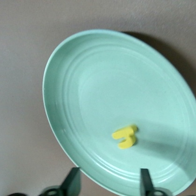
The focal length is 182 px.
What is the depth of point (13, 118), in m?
0.361
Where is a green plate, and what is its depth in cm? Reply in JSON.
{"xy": [110, 84], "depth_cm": 19.9}
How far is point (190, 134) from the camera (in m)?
0.166
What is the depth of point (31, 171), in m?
0.426
